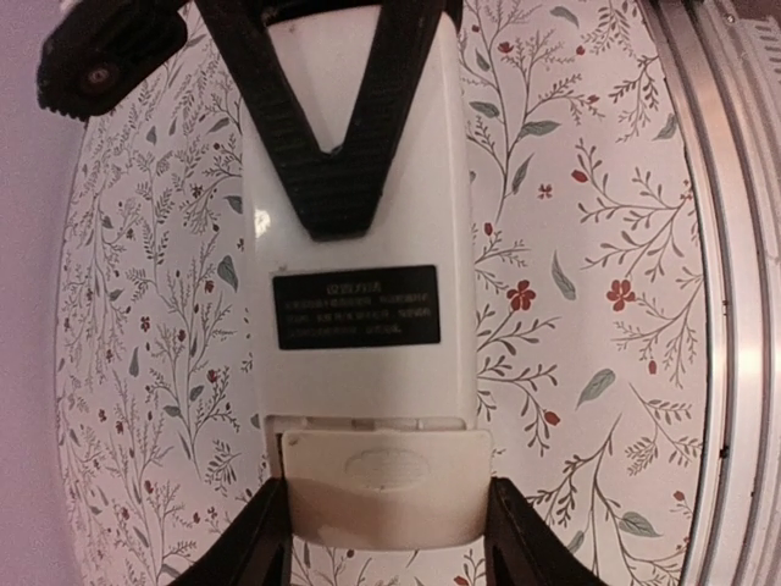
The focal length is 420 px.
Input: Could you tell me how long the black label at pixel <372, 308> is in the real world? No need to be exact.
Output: About 4 centimetres.
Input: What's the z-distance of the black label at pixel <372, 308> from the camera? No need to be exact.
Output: About 9 centimetres.
